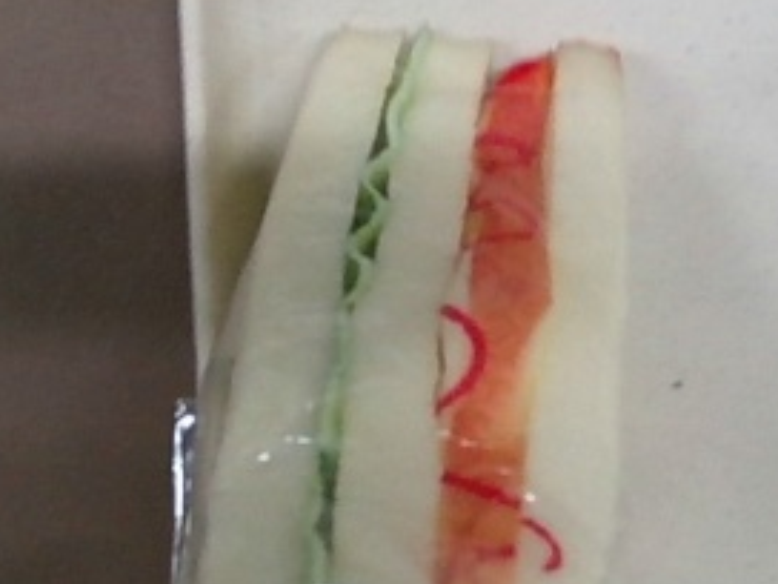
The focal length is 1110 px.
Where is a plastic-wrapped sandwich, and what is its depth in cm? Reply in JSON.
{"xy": [410, 448], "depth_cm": 12.8}
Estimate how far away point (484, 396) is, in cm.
13.2
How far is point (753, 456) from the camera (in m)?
0.203
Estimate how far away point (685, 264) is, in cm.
19.6
